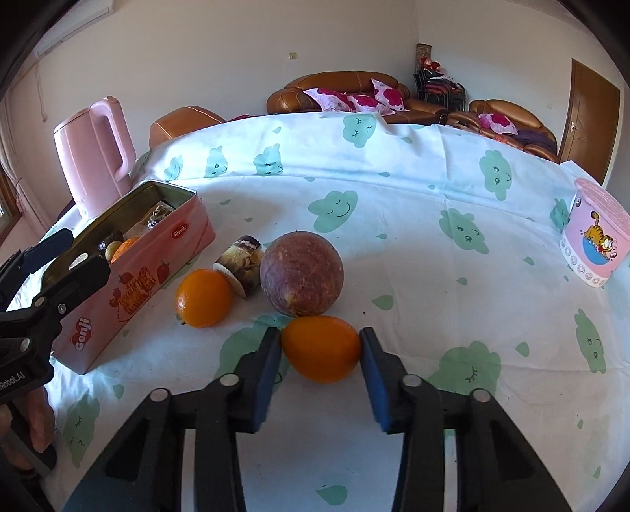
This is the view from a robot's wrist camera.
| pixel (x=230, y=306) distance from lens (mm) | 156 |
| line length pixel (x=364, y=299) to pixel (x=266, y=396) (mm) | 92 |
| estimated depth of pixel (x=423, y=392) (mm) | 67 |
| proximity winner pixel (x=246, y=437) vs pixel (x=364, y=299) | pixel (x=246, y=437) |
